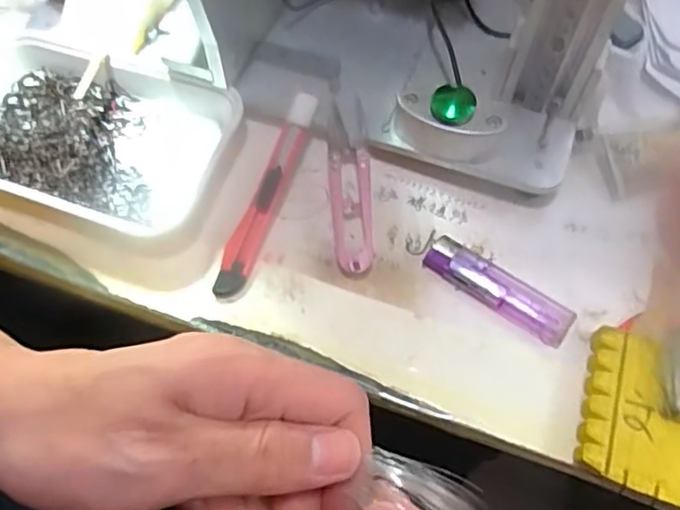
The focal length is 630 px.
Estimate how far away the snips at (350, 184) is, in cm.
34.8
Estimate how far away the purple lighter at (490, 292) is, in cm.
31.7
